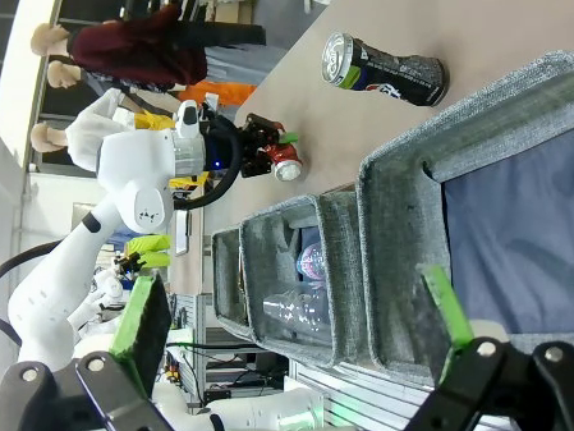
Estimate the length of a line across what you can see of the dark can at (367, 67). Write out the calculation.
Real size ≈ 14.2 cm
Edges: (322, 55), (448, 89)
Size in pixels = √((448 − 322)² + (89 − 55)²) = 131 px
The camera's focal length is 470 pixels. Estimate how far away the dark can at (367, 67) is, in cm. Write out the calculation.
Distance from the camera = focal length × real size / size in pixels = 470 × 14.2 / 131 = 50.9 cm
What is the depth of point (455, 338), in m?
0.099
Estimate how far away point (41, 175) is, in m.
5.402
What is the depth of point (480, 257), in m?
0.411
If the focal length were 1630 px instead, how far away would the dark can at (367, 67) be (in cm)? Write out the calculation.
Distance from the camera = focal length × real size / size in pixels = 1630 × 14.2 / 131 = 176.7 cm
